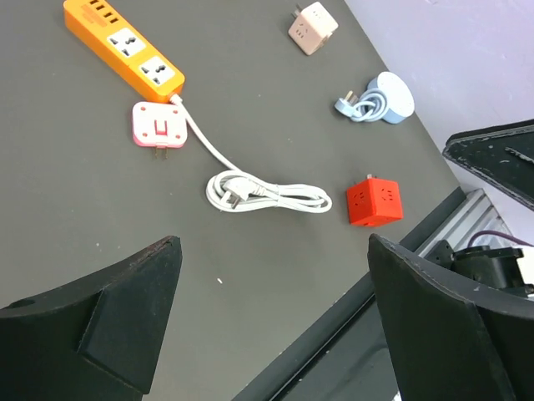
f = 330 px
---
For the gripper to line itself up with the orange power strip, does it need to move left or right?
left
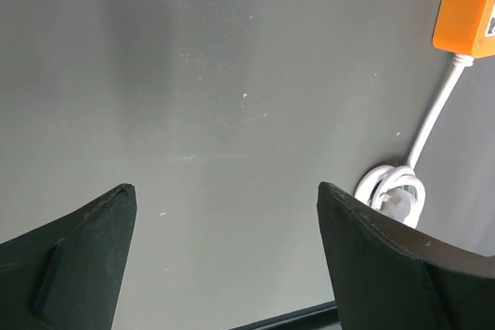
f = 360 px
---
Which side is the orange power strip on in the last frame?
right
